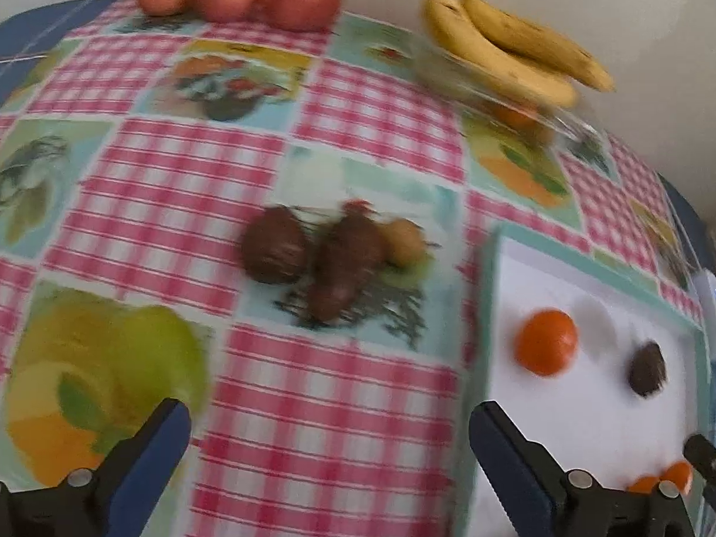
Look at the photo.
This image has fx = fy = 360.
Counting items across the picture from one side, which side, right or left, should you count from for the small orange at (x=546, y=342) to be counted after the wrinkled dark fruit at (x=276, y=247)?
left
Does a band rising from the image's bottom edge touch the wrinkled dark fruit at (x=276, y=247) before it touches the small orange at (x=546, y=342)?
no
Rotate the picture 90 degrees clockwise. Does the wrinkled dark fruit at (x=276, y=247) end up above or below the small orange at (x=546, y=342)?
above
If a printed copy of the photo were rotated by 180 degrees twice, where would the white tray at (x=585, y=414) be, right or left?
right
